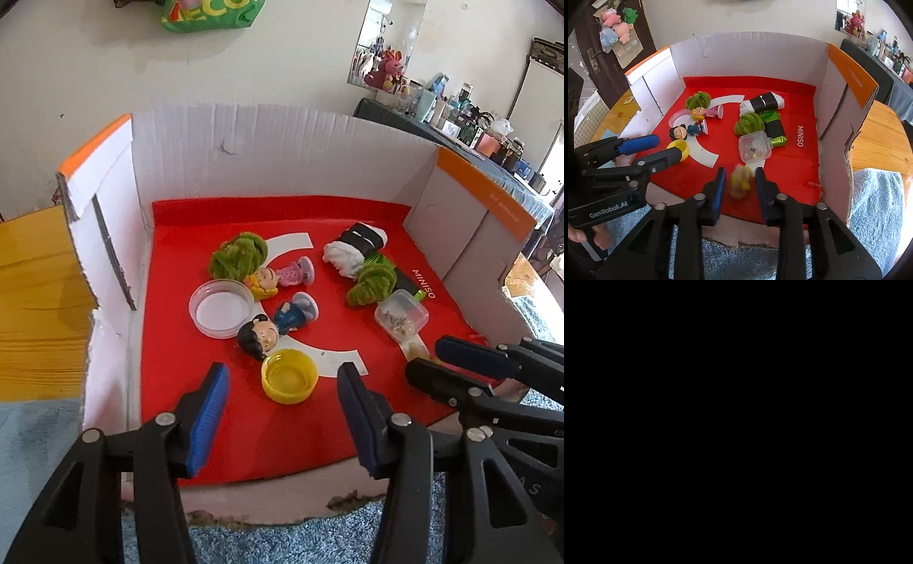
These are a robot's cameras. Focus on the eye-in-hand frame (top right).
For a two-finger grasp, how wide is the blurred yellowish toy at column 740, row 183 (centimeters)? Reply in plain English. The breadth of the blurred yellowish toy at column 740, row 183 is about 2.1 cm.
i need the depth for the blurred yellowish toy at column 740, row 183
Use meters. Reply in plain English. Along the camera's viewing axis, the blurred yellowish toy at column 740, row 183 is 0.122 m out.
